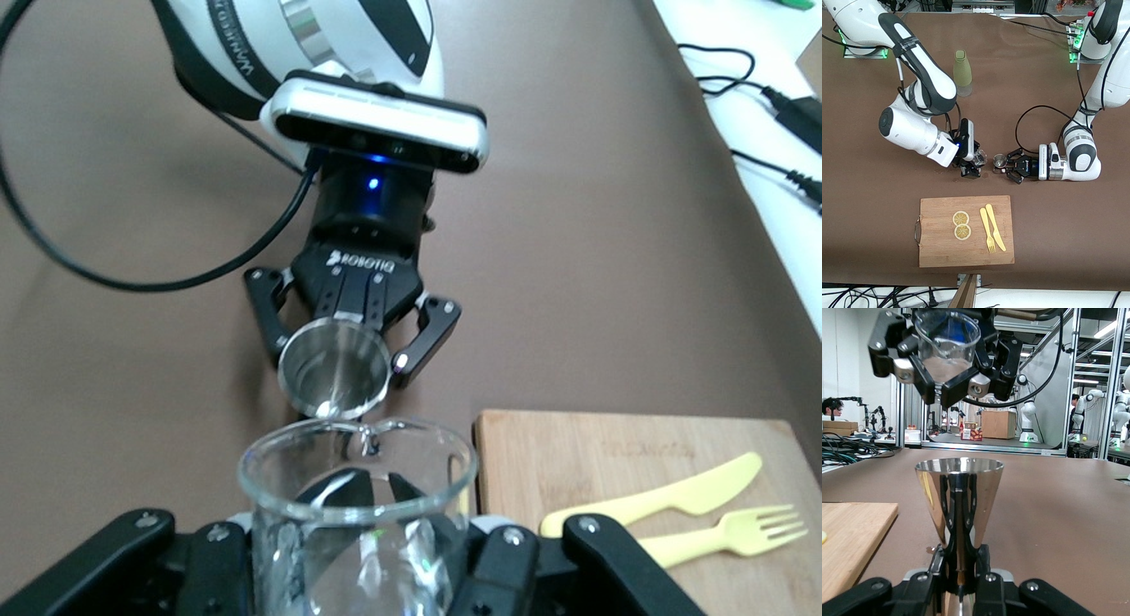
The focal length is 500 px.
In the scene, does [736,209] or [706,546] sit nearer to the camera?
[706,546]

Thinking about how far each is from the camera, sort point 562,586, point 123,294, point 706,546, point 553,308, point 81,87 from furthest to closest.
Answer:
point 81,87
point 553,308
point 123,294
point 706,546
point 562,586

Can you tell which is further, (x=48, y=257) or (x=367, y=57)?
(x=48, y=257)

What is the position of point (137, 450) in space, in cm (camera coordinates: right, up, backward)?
(-17.9, -9.1, -31.9)

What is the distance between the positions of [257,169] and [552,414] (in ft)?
1.15

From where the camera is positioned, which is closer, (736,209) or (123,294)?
(123,294)

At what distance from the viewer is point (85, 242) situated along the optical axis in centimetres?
40.6

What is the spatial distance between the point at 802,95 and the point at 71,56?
95.6 cm

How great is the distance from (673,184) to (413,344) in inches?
16.78

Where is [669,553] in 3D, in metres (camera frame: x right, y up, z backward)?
(0.155, -0.148, -0.299)

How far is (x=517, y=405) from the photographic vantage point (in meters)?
0.37

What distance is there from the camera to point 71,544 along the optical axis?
28.5 centimetres

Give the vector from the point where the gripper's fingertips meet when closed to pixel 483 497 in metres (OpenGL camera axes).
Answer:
(0.055, -0.061, -0.153)

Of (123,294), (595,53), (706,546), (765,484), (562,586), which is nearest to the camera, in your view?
(562,586)

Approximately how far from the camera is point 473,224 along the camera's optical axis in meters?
0.47

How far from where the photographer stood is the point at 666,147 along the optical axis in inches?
23.20

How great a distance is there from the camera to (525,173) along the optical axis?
1.726ft

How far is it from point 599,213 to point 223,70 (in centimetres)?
36.6

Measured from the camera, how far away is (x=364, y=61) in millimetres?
328

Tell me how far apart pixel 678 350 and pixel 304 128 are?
0.35 metres

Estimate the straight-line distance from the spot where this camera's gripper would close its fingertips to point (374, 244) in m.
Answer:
0.18

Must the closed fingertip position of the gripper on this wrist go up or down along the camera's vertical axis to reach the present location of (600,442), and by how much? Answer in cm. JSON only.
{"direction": "down", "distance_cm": 3.1}

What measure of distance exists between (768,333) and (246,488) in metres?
0.49

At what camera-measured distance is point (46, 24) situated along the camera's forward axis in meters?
0.57

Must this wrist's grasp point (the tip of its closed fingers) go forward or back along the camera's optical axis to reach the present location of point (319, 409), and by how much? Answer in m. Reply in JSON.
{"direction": "forward", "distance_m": 0.071}

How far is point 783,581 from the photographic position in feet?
1.00

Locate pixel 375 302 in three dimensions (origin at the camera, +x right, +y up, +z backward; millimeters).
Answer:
(-22, 4, -283)
